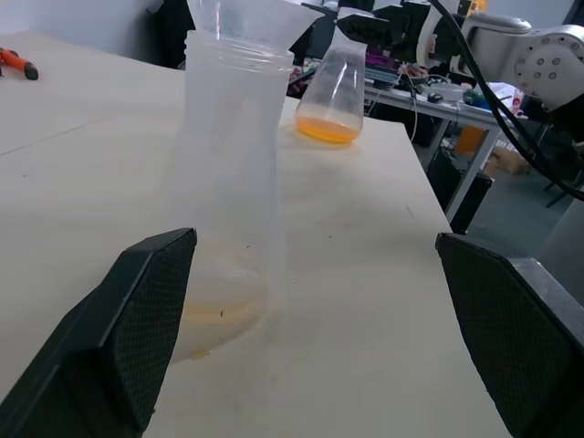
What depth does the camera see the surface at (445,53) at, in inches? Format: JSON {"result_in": 13.6}
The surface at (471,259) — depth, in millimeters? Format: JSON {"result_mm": 84}
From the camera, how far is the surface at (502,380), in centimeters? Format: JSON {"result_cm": 7.2}
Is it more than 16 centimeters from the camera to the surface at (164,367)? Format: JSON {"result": false}
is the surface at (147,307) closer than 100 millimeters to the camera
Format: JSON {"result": true}
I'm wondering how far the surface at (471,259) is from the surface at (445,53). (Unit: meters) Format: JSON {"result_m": 0.332}
